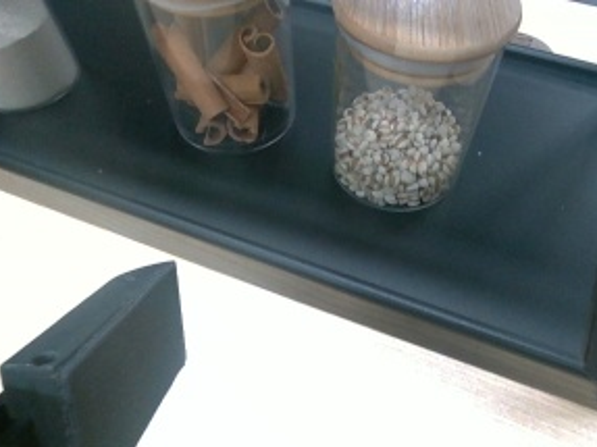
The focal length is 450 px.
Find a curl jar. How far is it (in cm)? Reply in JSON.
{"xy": [223, 71], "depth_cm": 19.6}
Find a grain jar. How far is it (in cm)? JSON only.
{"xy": [412, 102], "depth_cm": 16.6}
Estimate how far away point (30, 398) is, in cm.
5.9
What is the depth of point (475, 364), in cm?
18.9
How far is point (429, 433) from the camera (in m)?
0.174
